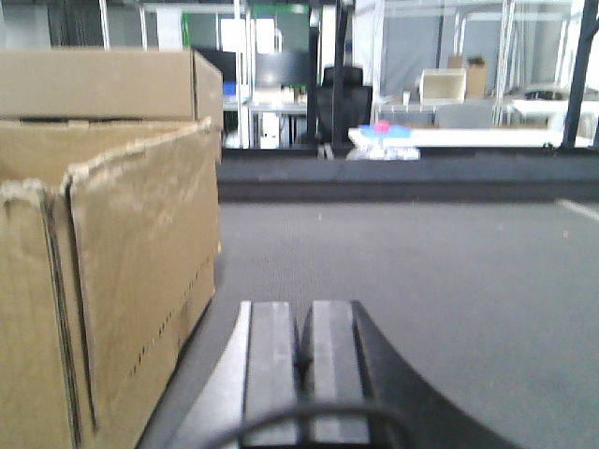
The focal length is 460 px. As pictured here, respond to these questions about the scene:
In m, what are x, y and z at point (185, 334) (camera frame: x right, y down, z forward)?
(-0.104, 0.114, 0.424)

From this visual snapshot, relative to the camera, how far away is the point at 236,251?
0.672 metres

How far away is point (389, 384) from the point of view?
0.259ft

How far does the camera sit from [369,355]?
0.290 ft

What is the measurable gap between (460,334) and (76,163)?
0.441 meters

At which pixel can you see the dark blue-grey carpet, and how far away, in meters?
(448, 281), 0.570 meters

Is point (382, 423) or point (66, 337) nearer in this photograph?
point (382, 423)

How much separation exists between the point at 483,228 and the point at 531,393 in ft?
1.402

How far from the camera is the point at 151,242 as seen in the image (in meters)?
0.322

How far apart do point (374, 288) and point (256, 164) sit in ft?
1.481

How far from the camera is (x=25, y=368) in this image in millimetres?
229

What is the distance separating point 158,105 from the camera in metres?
0.918

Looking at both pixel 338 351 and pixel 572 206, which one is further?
pixel 572 206

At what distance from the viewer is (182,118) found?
36.42 inches

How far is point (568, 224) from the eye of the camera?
78.8 cm

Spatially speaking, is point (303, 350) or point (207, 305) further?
point (207, 305)

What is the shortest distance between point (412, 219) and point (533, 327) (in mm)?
367

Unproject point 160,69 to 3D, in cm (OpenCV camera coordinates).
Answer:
(-27.0, -27.2, 90.6)
